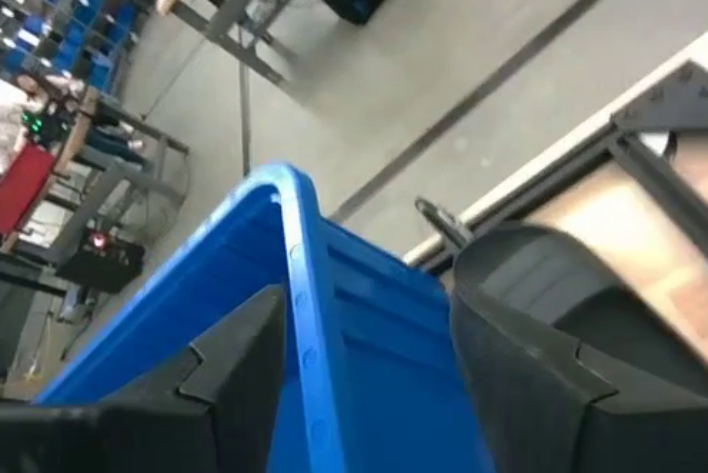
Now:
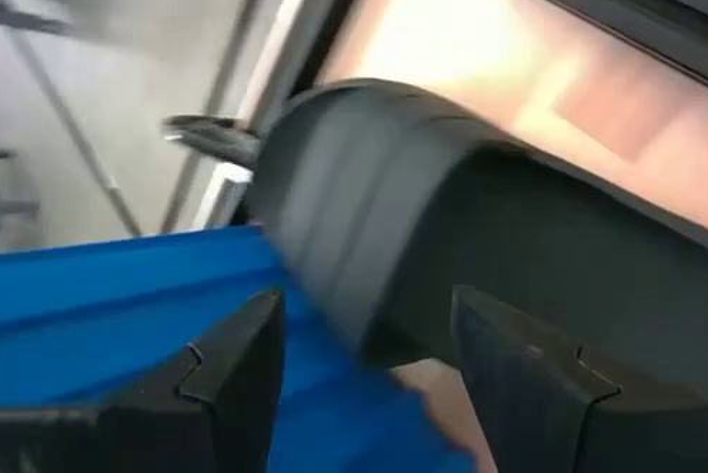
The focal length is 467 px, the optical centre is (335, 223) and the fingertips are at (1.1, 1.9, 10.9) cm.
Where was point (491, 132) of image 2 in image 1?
[628, 285]
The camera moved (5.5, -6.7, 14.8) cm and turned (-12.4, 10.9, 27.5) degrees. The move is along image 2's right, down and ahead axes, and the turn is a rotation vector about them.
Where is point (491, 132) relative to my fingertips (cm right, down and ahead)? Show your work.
In image 1: (628, 285)
Lens distortion: small
With the camera's turn undone = (628, 285) rotated by (12.4, -10.9, -27.5) degrees = (497, 73)
Parallax in y = 73 - 132 = -59 px
Pixels from centre = 73 - 223 = -150 px
Depth = (focal length × move down - pixels from centre × move ahead) / parallax = (467 × (-6.7) - (-150) × 14.8) / (-59) = (-3128.9 - (-2220)) / (-59) = -908.9 / (-59) = 15.4 cm
Right of the camera = (x - centre x) × depth / focal length = (491 - 335) × 15.4 / 467 = 5.1 cm
Down from the camera = (y - centre y) × depth / focal length = (132 - 223) × 15.4 / 467 = -3.0 cm
Offset = (right, down, depth) - fingertips = (5.1, -3.0, 15.4) - (1.1, 1.9, 10.9) = (4.0, -4.9, 4.5) cm
Between the fingers? no
